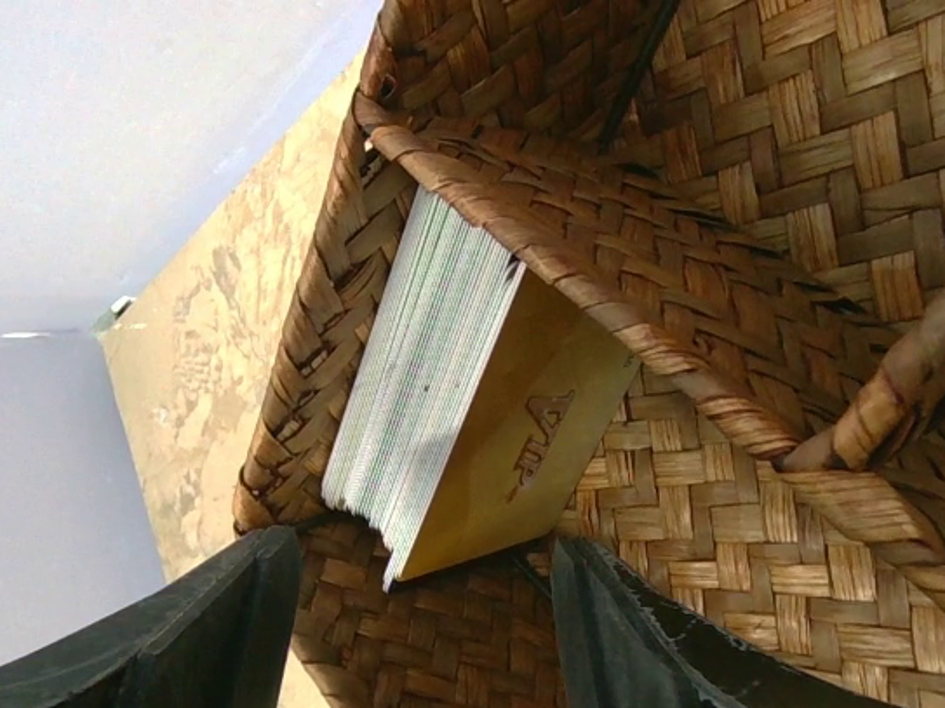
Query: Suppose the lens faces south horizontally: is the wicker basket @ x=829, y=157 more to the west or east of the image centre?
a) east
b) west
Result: b
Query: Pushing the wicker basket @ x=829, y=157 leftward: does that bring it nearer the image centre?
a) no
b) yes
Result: b
